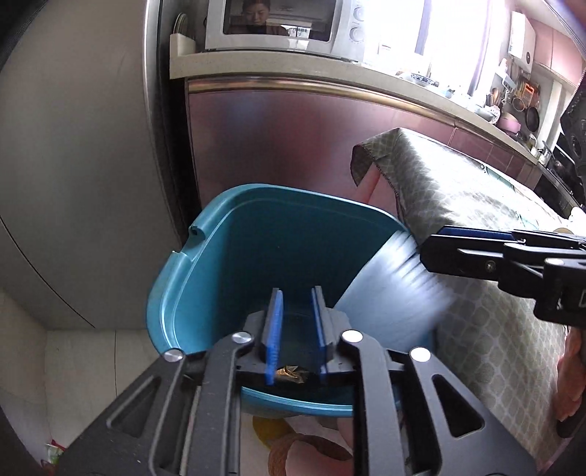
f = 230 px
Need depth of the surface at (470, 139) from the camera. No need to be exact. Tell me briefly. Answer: The surface at (470, 139) sits 0.55 m from the camera.
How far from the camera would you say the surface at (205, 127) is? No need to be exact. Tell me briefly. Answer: The distance between the lens and the surface at (205, 127) is 0.36 m.
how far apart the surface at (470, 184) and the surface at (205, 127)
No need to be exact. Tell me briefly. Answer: As the crow flies, the surface at (470, 184) to the surface at (205, 127) is 0.43 m.
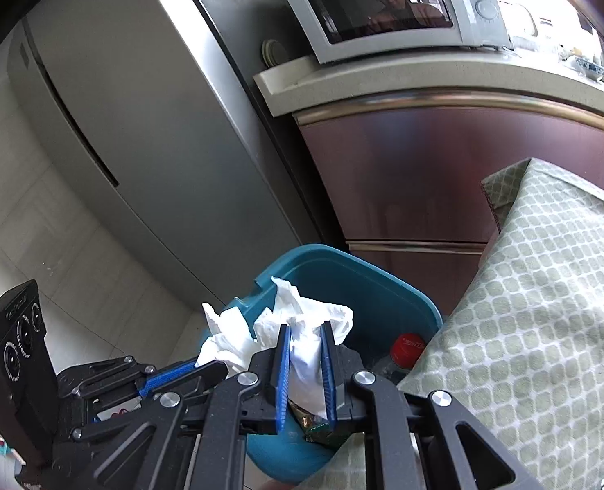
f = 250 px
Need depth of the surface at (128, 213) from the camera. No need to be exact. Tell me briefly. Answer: The surface at (128, 213) sits 0.68 m from the camera.
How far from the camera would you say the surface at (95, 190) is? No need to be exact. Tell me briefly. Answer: The distance between the lens and the surface at (95, 190) is 0.65 m.
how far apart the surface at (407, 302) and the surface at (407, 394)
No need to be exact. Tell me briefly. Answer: As the crow flies, the surface at (407, 302) to the surface at (407, 394) is 0.14 m.
